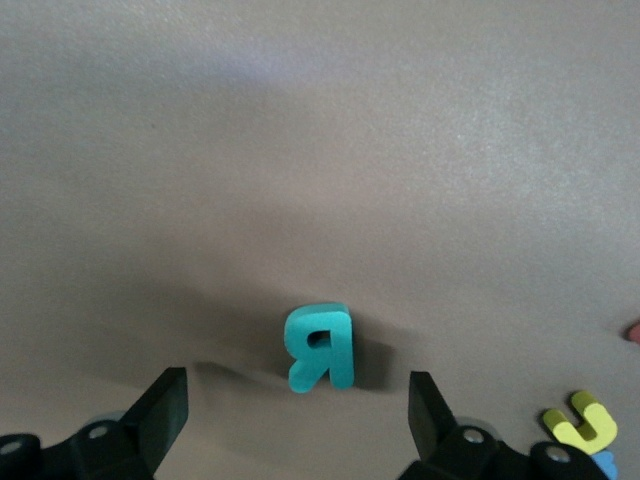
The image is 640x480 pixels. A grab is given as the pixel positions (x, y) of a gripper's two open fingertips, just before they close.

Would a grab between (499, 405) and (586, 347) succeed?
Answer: No

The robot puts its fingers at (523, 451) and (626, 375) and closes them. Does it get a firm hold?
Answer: Yes

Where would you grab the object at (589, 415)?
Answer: [[534, 449], [622, 388]]

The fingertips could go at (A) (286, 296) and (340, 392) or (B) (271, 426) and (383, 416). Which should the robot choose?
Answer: A

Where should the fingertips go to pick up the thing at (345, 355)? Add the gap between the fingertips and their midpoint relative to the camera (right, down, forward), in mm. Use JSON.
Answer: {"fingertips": [[258, 350], [378, 338]], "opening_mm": 46, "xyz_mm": [-2, 38, 148]}

